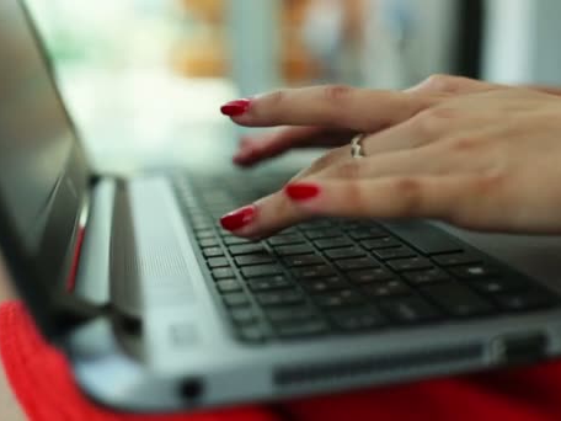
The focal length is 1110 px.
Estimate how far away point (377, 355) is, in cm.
32.4
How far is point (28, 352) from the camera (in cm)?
36.4
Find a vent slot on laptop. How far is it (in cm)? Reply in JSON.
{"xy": [375, 364], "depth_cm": 32.4}
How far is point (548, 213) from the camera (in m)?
0.37
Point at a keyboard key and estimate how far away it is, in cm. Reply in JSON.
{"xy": [458, 299], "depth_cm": 35.4}
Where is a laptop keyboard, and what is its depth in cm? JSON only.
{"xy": [343, 271], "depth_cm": 39.2}
